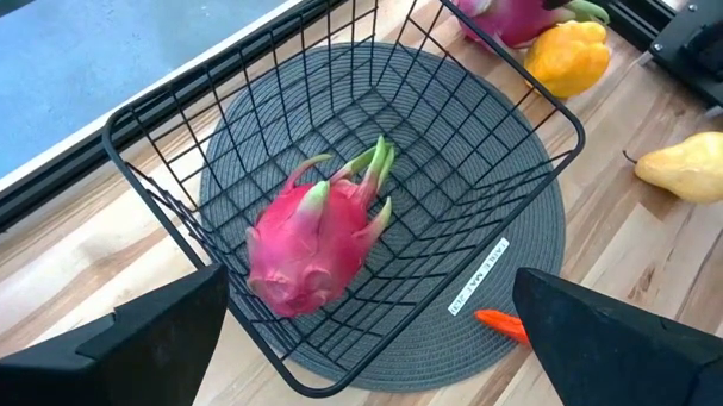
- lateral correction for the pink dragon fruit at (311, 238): 3 centimetres to the left.
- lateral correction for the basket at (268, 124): 8 centimetres to the left.
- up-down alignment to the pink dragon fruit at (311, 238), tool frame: 5 centimetres down.
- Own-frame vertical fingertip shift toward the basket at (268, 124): Up.
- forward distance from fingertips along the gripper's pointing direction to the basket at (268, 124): 28 centimetres.
